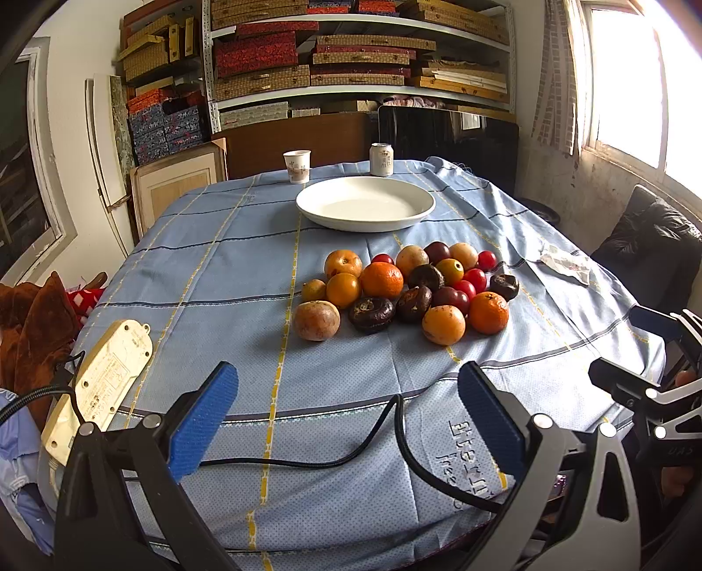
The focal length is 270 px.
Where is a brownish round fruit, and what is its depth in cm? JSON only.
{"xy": [315, 322], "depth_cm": 23.8}
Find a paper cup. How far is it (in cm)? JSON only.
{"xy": [296, 159], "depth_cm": 63.3}
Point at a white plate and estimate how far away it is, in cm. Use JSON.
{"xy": [347, 203], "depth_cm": 53.0}
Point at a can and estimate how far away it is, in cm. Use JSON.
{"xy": [381, 151], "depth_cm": 65.2}
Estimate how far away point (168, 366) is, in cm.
23.1
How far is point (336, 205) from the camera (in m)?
0.523
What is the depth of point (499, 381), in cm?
19.2
